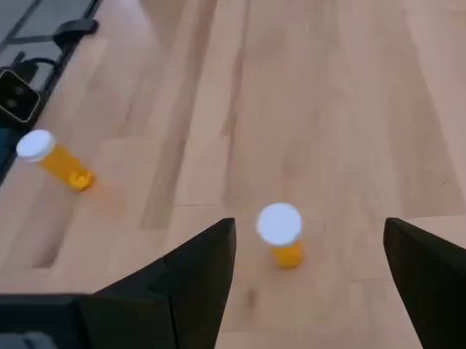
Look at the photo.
The bottle at (x=39, y=149) width, in m? Answer: 0.024
